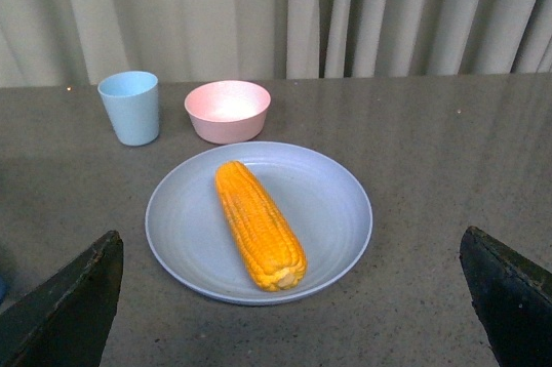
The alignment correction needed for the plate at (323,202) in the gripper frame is 0.06 m right and 0.21 m down.
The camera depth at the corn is 0.35 m.
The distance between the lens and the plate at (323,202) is 0.45 m.
